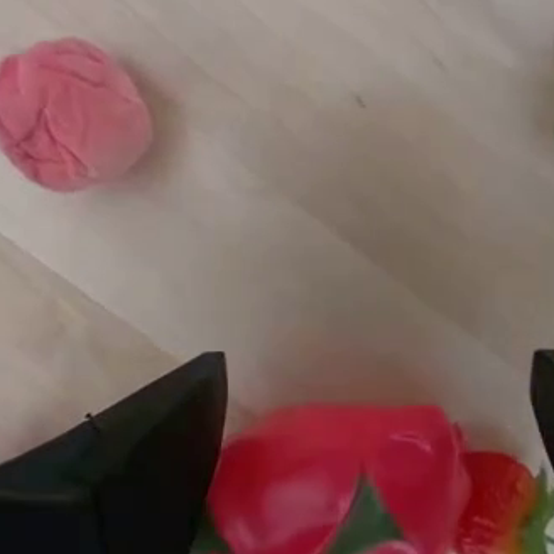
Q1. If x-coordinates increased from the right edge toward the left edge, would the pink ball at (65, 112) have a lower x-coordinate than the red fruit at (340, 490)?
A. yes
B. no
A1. B

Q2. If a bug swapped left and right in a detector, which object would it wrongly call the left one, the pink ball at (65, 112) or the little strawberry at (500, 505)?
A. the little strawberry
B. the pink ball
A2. A

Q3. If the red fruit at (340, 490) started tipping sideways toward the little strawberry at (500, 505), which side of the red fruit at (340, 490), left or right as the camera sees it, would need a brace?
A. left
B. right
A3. B

